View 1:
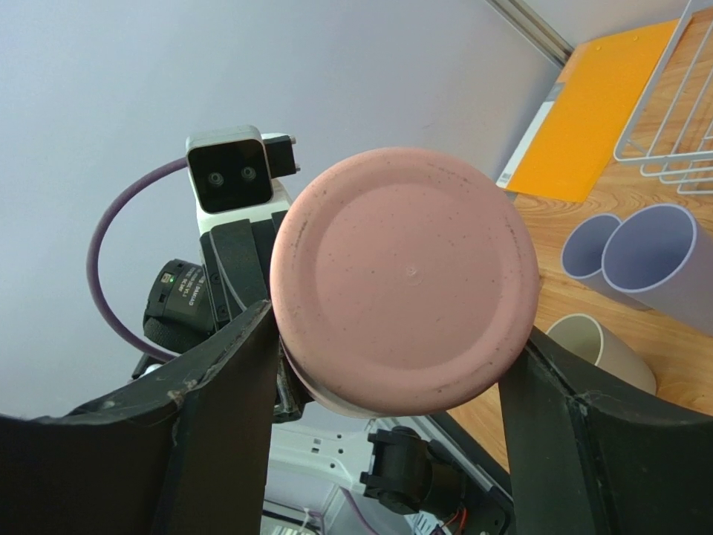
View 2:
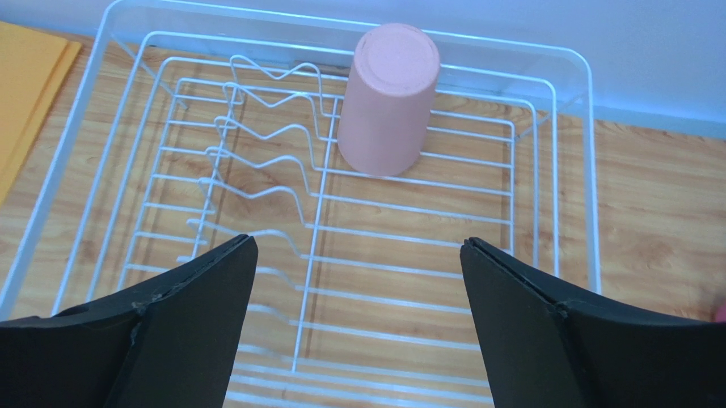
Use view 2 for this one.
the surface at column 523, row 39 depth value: 35 centimeters
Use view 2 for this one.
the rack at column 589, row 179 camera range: 27 centimeters
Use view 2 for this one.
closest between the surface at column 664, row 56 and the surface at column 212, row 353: The surface at column 212, row 353
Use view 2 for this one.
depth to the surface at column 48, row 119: 40 centimeters
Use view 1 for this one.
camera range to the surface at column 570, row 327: 47 centimeters
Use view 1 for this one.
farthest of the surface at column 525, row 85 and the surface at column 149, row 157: The surface at column 525, row 85
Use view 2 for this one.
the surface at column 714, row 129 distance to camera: 42 centimeters
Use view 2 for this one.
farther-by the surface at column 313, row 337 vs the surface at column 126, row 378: 28 centimeters
